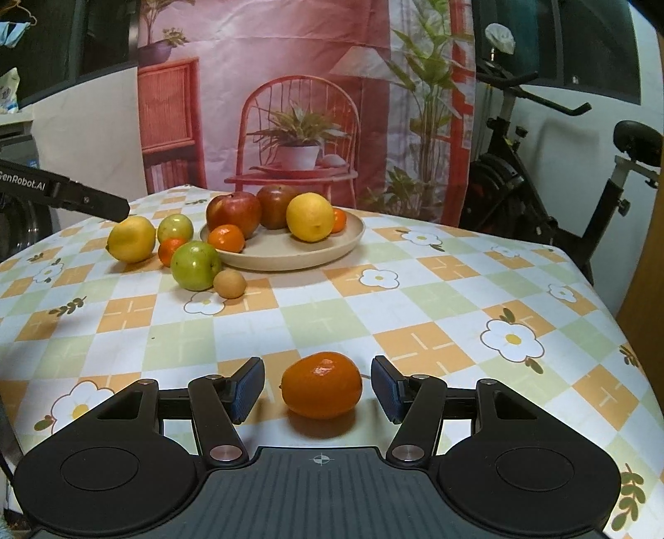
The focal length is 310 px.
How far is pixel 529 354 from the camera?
0.19m

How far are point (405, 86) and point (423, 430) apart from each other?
1.17 meters

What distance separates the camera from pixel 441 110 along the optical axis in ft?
3.19

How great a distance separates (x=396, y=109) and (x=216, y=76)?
0.63m

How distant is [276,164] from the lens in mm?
962

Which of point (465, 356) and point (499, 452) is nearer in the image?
point (499, 452)

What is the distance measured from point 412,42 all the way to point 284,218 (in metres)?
0.99

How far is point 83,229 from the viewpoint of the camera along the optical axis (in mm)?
462

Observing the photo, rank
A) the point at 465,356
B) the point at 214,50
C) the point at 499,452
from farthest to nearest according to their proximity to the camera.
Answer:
the point at 214,50 > the point at 465,356 > the point at 499,452

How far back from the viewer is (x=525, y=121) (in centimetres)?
108.1

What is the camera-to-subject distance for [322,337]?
218mm

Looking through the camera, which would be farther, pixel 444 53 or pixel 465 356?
pixel 444 53

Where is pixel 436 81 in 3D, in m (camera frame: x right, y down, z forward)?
(0.448, -0.781, 0.908)

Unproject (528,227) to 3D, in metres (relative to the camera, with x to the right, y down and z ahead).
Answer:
(0.804, -0.236, 0.966)

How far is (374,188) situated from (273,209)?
80.4 centimetres

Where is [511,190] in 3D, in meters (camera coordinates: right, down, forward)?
(0.747, -0.383, 0.983)

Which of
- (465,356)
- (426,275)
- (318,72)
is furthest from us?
(318,72)

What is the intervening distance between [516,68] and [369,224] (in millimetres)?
1612

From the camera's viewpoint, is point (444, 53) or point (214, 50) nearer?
point (214, 50)

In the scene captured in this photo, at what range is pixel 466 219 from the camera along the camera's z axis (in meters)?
1.27

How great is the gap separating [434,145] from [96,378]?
1.23m

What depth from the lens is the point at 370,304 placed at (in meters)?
0.26

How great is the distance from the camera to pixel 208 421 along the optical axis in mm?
69
